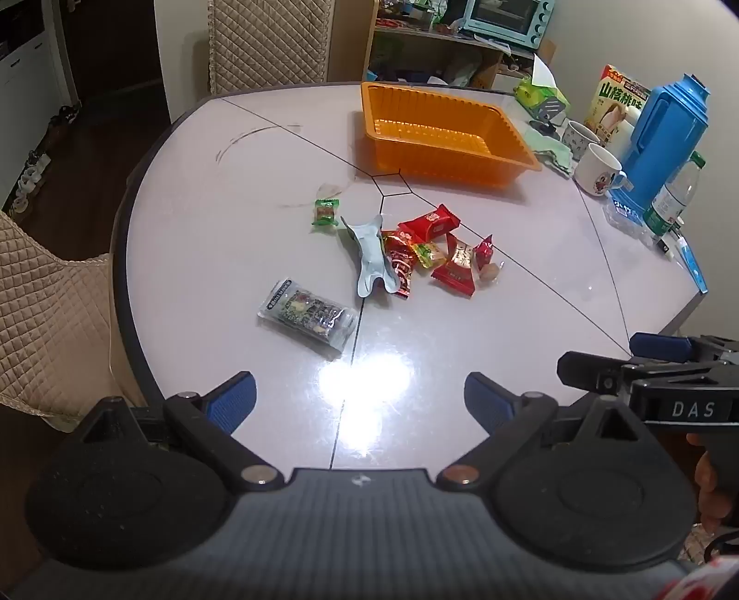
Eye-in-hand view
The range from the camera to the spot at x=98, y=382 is 21.5 inches.
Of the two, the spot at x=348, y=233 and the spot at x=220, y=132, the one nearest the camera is the spot at x=348, y=233.
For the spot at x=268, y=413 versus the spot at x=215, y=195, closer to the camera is the spot at x=268, y=413.
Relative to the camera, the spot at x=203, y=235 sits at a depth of 15.0 inches.
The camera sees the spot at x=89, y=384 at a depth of 21.2 inches.
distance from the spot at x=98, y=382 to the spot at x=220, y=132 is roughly 21.9 inches
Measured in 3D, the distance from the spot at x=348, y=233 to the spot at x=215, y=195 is 7.4 inches.
